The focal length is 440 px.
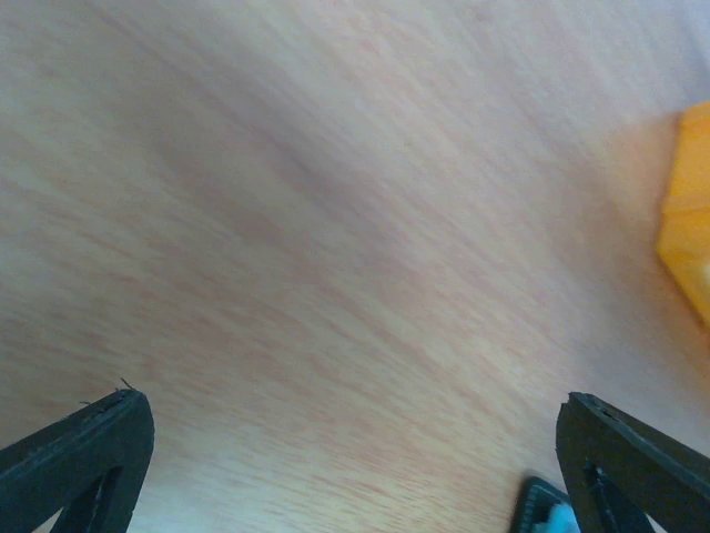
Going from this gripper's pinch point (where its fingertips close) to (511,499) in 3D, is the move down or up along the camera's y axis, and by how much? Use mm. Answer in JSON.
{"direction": "down", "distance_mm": 68}

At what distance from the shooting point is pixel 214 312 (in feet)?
0.40

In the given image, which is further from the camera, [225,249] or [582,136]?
[582,136]

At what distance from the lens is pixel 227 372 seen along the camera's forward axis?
123mm

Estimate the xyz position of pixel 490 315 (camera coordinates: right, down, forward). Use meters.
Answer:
(0.061, 0.023, 0.190)

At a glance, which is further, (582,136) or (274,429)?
(582,136)

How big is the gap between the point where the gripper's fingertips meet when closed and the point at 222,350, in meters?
0.05

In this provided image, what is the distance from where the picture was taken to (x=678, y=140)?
0.34m

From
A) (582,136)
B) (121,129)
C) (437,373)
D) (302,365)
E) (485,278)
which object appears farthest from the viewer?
(582,136)

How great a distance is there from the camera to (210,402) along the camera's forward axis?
12.0 centimetres

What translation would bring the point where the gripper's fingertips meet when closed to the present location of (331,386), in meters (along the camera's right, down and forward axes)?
(-0.007, 0.006, 0.046)

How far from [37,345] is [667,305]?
0.35 m

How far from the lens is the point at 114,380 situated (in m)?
0.11

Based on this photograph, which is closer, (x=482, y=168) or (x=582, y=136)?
(x=482, y=168)

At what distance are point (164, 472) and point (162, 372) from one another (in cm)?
2.6

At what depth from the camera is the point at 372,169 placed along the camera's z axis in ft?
0.52

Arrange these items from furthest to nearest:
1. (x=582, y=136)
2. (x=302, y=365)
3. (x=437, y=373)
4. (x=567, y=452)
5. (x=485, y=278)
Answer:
(x=582, y=136) → (x=485, y=278) → (x=437, y=373) → (x=302, y=365) → (x=567, y=452)

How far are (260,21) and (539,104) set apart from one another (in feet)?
0.51

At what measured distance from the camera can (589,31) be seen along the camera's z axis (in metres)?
0.27

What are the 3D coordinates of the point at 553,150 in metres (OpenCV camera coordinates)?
(0.108, -0.060, 0.231)

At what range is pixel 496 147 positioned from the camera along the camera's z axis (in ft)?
0.67

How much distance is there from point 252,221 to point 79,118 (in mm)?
51

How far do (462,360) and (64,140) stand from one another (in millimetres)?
152

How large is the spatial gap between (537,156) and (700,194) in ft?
0.51

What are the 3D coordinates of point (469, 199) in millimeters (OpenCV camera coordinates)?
(51, -28, 189)

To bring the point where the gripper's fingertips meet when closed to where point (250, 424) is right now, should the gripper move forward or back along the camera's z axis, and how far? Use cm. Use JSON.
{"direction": "forward", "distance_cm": 3.0}

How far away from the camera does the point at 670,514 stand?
6.2 centimetres
